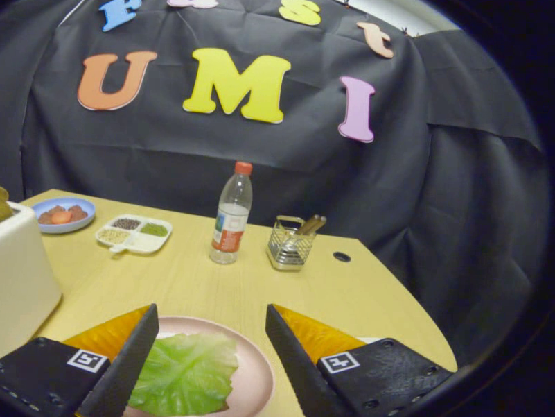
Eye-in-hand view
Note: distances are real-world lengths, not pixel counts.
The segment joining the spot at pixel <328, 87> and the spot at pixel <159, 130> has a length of 670 mm.
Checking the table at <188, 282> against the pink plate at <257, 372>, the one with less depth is the pink plate.
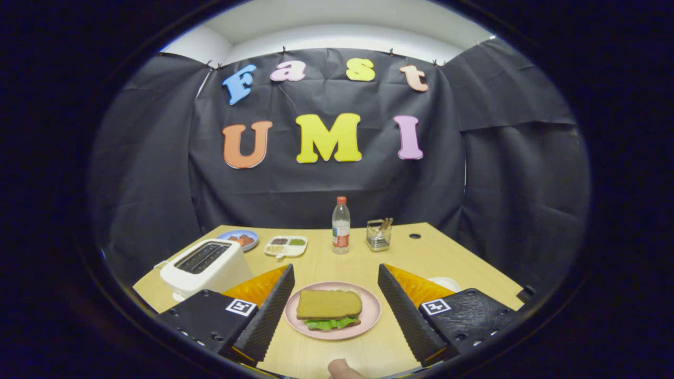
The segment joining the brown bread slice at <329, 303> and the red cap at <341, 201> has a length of 374 mm.
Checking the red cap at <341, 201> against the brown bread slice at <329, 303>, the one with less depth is the brown bread slice.
